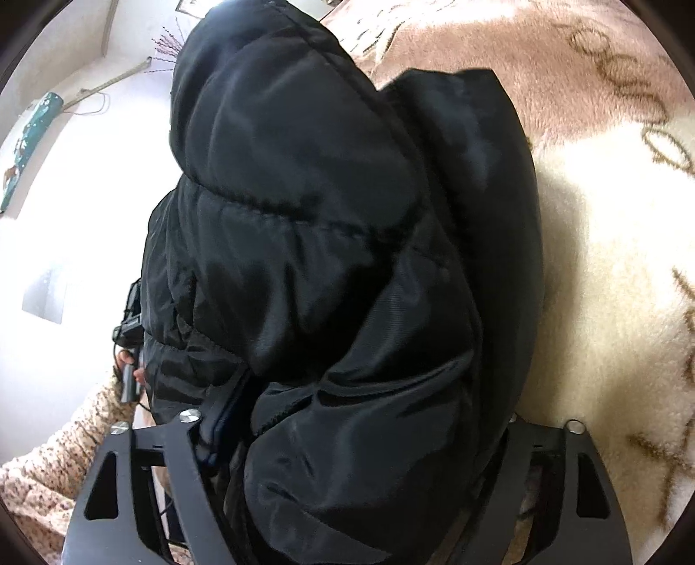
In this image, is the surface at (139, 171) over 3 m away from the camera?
No.
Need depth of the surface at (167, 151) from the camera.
1.50 m.
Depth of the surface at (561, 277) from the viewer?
0.07 m.
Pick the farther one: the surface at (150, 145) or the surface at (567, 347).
The surface at (150, 145).
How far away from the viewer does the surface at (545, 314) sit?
0.07 m.
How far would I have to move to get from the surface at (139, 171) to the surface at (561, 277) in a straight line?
2.21 m.
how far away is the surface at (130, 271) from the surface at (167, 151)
0.96 m.
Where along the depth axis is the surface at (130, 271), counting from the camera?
1.35 m.
